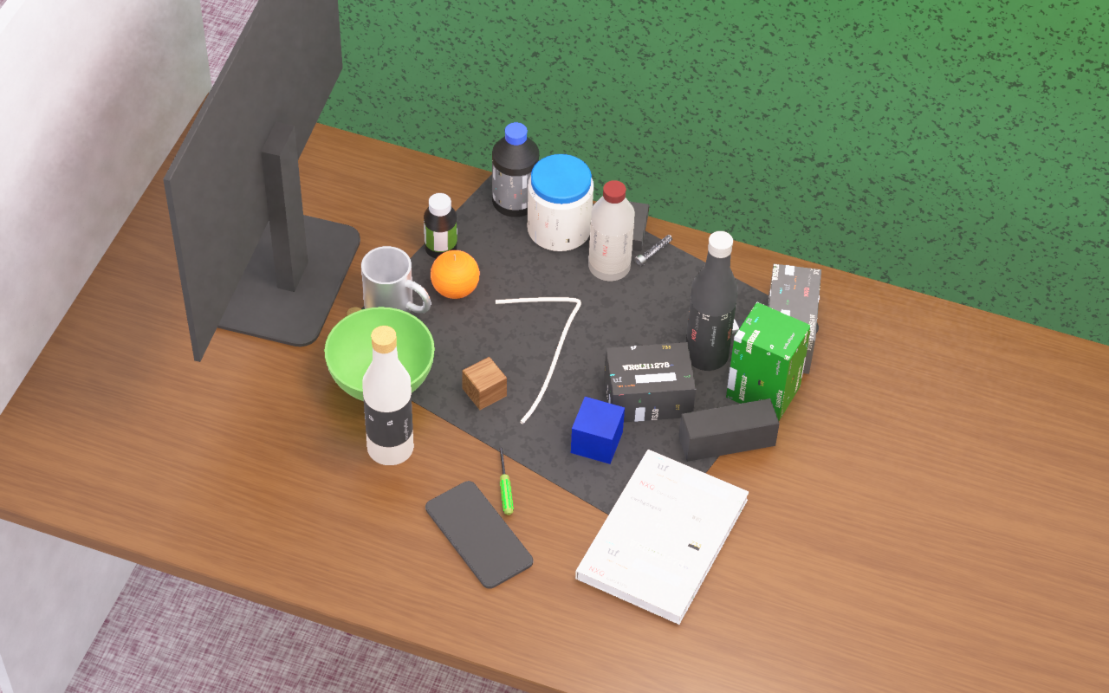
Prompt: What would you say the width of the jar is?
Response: The real width of the jar is roughly 0.3 ft.

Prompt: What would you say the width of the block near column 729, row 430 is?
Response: The real width of the block near column 729, row 430 is roughly 0.2 ft.

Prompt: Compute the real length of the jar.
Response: Judging from the image, the jar is about 0.4 ft long.

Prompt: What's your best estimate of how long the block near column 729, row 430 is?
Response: The maximum extent of the block near column 729, row 430 is roughly 0.4 ft.

